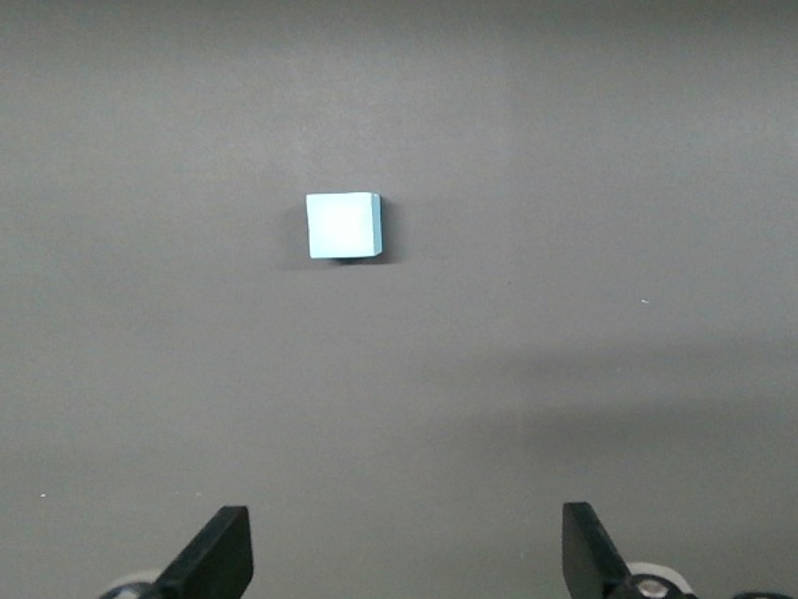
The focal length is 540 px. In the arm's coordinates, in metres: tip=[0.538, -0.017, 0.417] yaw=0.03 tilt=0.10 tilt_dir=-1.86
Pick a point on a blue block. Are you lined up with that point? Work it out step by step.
Blue block: at (345, 219)
Where the gripper would land: (445, 324)
Offset right in the image ≈ -0.092 m
Offset up in the image ≈ 0.110 m
Image right, in the arm's axes = (cos(yaw), sin(yaw)) = (cos(0.03), sin(0.03)) = (1.000, 0.030)
Image up, in the arm's axes = (-sin(yaw), cos(yaw)) = (-0.030, 1.000)
Move = offset right × image right + offset up × image up = -0.092 × (1.000, 0.030) + 0.110 × (-0.030, 1.000) = (-0.095, 0.107) m
New position = tip + move = (0.538, -0.017) + (-0.095, 0.107) = (0.443, 0.090) m
Distance to move = √((-0.095)² + 0.107²) = 0.143 m
Lined up (within 0.02 m)? 0.143 ≥ 0.02, so no
